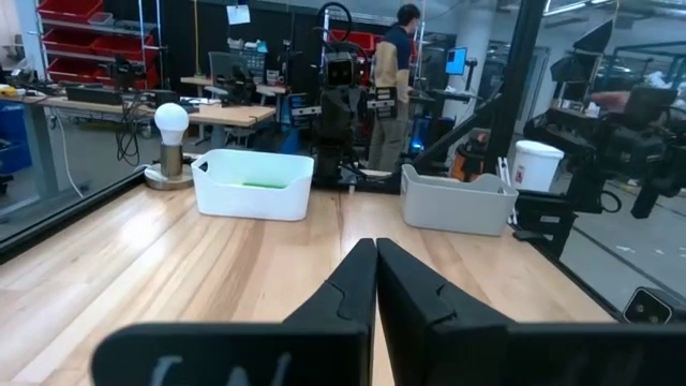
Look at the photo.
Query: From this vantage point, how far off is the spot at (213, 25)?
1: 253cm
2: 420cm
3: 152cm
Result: 2: 420cm
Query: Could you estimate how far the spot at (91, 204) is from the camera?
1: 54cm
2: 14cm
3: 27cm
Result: 1: 54cm
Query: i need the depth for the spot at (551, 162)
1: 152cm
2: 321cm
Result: 2: 321cm
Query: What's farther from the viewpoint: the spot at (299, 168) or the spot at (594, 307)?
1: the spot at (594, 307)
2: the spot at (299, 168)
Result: 2: the spot at (299, 168)
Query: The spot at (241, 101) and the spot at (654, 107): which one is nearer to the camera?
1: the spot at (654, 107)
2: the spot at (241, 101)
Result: 1: the spot at (654, 107)
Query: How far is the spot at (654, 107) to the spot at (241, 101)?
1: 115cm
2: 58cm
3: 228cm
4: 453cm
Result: 3: 228cm
